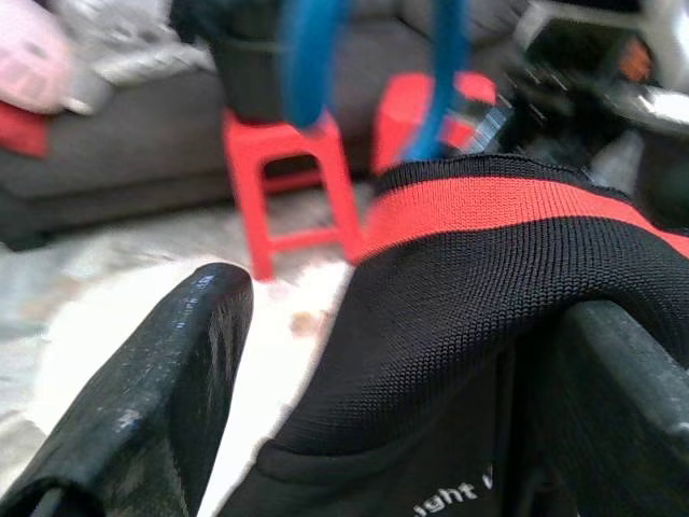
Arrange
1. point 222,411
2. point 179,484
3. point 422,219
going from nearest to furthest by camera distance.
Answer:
point 179,484 < point 222,411 < point 422,219

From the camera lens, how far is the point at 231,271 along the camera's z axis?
0.10 meters

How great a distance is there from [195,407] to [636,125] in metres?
0.17

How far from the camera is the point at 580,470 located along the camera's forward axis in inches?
2.78

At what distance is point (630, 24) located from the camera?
0.15 metres

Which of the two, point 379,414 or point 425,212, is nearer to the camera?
point 379,414

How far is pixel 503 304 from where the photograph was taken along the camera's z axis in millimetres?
78

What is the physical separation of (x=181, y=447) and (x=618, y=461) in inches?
2.49

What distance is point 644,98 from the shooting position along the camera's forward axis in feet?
0.50

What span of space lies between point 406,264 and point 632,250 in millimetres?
45

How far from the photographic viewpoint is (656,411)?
0.06m

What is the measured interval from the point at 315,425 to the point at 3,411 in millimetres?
1288

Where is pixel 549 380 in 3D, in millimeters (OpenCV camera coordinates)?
(37, 22, 80)

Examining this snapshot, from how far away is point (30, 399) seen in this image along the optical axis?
3.454ft

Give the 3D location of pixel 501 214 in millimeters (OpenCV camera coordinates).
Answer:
(33, -10, 96)

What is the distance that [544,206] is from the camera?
0.09 meters

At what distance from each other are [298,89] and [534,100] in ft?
0.38

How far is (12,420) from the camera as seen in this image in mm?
1015

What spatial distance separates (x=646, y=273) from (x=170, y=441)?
8.3cm

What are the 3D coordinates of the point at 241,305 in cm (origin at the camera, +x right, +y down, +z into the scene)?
(-2.4, 1.0, 9.8)

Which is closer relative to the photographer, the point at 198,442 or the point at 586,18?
the point at 198,442

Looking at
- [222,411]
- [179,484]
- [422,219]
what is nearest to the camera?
[179,484]

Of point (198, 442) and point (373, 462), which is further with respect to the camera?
point (373, 462)
